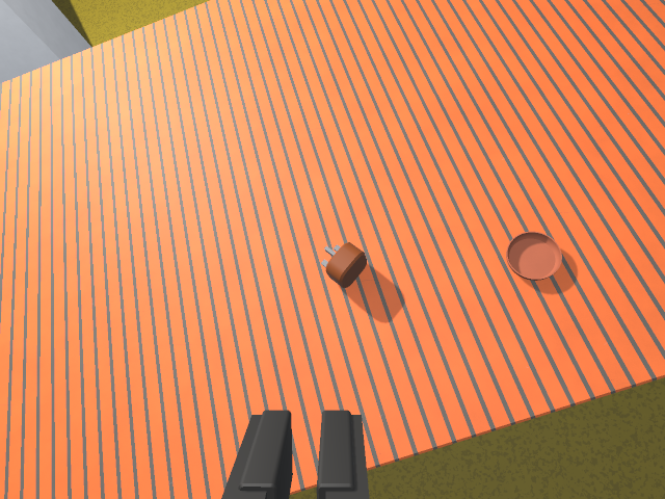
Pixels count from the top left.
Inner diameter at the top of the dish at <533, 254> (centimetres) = 5.1
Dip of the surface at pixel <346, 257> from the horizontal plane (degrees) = 1
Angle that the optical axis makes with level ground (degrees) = 64
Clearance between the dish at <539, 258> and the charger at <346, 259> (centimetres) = 14.6
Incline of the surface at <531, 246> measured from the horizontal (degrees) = 0
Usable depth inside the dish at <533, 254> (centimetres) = 0.9
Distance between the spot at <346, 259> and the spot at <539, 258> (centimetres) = 20.1
